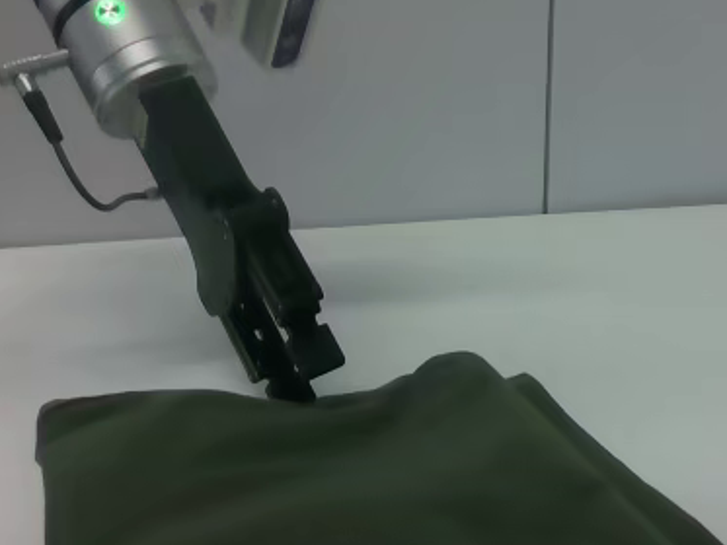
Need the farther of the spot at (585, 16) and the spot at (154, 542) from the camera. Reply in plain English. The farther one is the spot at (585, 16).
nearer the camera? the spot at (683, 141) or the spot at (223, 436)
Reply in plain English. The spot at (223, 436), by the look of it.
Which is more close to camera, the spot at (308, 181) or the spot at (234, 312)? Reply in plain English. The spot at (234, 312) sits closer.
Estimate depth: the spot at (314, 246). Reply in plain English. Looks like 0.785 m.
